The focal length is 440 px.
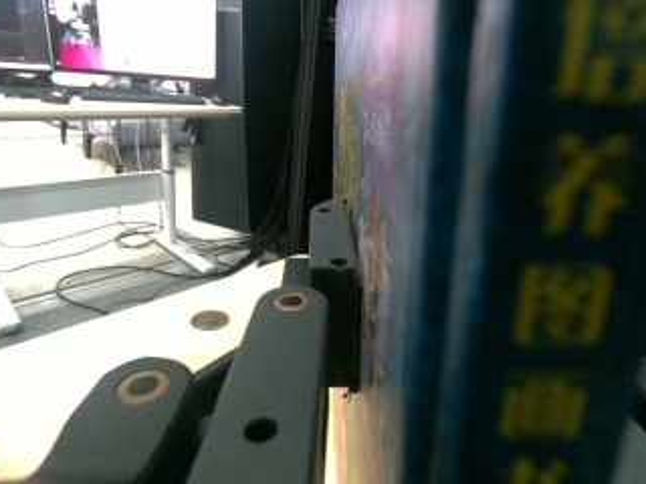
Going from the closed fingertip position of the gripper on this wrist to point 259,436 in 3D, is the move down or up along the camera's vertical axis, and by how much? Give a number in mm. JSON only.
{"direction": "down", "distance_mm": 24}

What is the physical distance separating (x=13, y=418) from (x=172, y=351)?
154 mm

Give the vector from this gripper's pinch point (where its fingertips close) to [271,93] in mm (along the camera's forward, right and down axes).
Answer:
(1658, -219, -598)

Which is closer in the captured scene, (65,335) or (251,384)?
(251,384)

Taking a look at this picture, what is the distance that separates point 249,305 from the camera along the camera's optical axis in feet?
2.017

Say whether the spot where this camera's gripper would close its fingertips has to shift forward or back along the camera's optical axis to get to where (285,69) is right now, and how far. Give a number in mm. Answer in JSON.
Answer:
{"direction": "forward", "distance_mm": 1628}

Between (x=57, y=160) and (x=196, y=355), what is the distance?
3337 millimetres

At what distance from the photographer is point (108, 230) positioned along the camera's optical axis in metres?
2.354

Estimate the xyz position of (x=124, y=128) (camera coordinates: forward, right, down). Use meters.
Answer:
(2.663, -1.189, -0.684)

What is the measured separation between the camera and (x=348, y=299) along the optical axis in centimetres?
9.8

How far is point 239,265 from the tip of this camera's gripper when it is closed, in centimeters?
203.3

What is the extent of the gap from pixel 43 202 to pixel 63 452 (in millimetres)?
2039

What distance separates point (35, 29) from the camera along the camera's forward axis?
163.2 cm

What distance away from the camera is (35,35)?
1637mm

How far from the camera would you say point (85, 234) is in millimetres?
2278

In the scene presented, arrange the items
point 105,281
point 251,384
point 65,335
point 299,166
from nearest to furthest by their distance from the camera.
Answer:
point 251,384, point 65,335, point 299,166, point 105,281

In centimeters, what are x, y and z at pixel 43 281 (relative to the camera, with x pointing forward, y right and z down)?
(182.9, -114.4, 16.2)

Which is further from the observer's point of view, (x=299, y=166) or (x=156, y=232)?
(x=156, y=232)

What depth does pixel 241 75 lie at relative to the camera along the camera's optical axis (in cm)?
182.9

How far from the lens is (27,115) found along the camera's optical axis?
1.332m

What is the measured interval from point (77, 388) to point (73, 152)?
3661mm

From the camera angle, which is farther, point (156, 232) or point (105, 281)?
point (156, 232)

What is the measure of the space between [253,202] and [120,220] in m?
0.929

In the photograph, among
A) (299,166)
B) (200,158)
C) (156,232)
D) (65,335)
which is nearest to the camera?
(65,335)

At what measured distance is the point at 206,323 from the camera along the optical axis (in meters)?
0.567

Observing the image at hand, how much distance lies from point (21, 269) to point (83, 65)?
0.895 metres

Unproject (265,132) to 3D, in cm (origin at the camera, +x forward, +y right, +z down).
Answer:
(183.8, -23.7, -45.8)
